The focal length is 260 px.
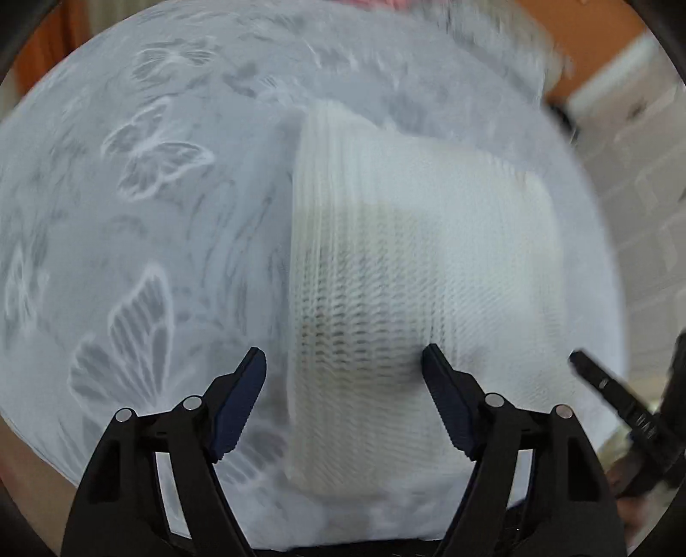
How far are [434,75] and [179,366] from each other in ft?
1.94

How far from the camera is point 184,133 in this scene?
0.541 ft

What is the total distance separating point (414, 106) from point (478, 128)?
0.15 m

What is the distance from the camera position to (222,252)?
152 mm

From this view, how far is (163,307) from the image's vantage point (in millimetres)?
129

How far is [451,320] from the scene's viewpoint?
0.403 ft

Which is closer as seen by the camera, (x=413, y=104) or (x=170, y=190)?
(x=170, y=190)

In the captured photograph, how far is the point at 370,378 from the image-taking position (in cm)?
10.7

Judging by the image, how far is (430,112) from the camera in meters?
0.30

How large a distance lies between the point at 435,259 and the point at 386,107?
242mm

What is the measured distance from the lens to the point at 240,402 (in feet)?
0.26

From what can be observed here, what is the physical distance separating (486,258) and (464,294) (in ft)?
0.10

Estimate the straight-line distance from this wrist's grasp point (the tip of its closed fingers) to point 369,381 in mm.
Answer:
28

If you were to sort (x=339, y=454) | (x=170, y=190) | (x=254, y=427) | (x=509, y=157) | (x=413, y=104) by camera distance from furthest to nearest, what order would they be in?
(x=509, y=157) > (x=413, y=104) > (x=170, y=190) > (x=254, y=427) > (x=339, y=454)

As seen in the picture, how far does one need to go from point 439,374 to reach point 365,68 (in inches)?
15.56

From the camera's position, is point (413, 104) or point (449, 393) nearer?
point (449, 393)

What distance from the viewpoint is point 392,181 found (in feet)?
0.44

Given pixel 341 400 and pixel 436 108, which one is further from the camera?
pixel 436 108

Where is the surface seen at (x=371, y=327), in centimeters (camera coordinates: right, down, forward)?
(1.2, 2.1, 10.9)

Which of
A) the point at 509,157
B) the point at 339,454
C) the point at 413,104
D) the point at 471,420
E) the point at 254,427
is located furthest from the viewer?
the point at 509,157

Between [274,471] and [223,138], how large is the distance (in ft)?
0.79

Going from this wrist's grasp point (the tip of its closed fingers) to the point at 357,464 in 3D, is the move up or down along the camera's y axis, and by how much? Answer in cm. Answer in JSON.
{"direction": "down", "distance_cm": 5.4}

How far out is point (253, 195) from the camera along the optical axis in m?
0.17

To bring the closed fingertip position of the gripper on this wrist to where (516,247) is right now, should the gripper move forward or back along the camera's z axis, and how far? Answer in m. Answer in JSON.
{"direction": "forward", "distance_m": 0.023}

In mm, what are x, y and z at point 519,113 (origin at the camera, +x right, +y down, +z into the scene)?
(568, -529, 576)

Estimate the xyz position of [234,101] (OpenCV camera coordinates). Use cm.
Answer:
(-10.1, -16.7, 19.2)

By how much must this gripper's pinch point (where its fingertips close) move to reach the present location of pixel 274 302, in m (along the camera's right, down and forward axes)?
(-0.040, -0.020, 0.024)
